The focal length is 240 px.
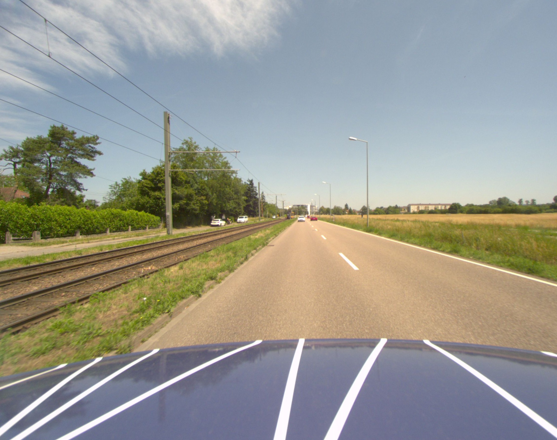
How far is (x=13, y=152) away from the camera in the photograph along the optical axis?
40.8 metres

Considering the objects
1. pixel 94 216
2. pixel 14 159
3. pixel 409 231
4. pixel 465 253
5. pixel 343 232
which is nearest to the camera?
pixel 465 253

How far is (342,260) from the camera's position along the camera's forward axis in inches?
344

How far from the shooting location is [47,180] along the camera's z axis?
4102 cm

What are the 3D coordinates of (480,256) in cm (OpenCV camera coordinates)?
(741, 132, 813)

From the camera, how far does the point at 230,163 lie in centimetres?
4603

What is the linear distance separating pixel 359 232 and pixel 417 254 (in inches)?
432

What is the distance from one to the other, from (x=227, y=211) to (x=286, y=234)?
40.9 m

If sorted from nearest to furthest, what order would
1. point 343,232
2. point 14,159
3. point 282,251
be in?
point 282,251 → point 343,232 → point 14,159

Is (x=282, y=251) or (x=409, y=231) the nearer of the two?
(x=282, y=251)

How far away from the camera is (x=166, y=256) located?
41.9 ft

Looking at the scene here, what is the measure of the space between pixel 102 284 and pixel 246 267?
170 inches

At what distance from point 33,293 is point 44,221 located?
54.5 ft

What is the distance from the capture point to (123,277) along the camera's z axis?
880cm

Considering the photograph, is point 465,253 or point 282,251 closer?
point 465,253

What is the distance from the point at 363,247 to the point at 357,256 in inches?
96.7

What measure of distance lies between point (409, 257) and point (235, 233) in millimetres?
19874

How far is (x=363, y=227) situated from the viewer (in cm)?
2457

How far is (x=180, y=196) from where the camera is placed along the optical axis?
36.7m

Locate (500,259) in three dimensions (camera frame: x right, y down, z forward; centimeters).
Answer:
(758, 133, 751)

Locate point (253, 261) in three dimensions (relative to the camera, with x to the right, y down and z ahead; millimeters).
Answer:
(-861, 1561, 9275)

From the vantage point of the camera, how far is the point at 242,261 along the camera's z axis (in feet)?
29.0

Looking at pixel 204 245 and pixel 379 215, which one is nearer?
pixel 204 245
